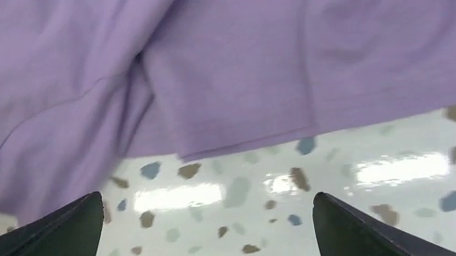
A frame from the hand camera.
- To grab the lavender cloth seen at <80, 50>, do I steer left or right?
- left
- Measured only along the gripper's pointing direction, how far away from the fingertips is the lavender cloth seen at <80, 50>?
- ~16.5 cm
